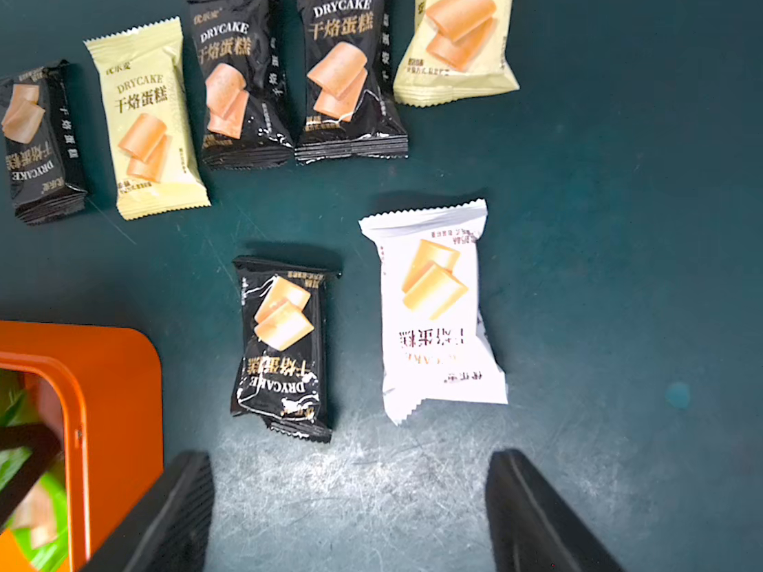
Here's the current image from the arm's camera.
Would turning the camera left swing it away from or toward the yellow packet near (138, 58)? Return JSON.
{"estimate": "toward"}
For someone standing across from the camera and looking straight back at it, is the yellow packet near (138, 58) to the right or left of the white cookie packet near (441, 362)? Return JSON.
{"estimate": "right"}
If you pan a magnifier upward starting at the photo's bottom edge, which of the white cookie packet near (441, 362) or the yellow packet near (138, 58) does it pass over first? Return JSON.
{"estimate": "the white cookie packet"}
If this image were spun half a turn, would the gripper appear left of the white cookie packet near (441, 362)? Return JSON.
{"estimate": "no"}
